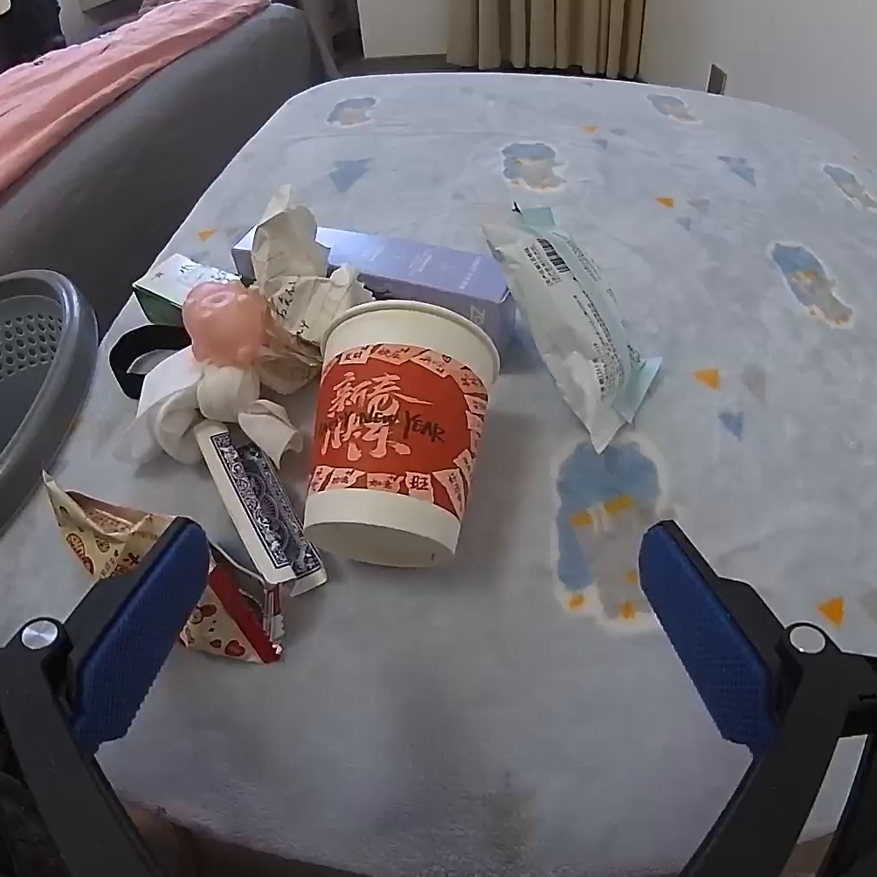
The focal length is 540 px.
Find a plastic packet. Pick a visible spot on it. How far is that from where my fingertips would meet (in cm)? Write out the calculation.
Where the fingertips would meet: pixel (430, 521), depth ~ 12.9 cm
Plastic packet: pixel (562, 295), depth ~ 21.4 cm
Forward = object depth - fingertip depth = 21.4 - 12.9 = 8.5 cm
Right of the fingertips ~ 5.5 cm
Down from the fingertips ~ -6.8 cm
Distance = sqrt(forward**2 + right**2 + down**2) = sqrt(8.5**2 + 5.5**2 + (-6.8)**2) = 12.2 cm
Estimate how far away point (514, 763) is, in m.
0.144
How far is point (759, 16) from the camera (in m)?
0.788
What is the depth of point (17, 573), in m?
0.191
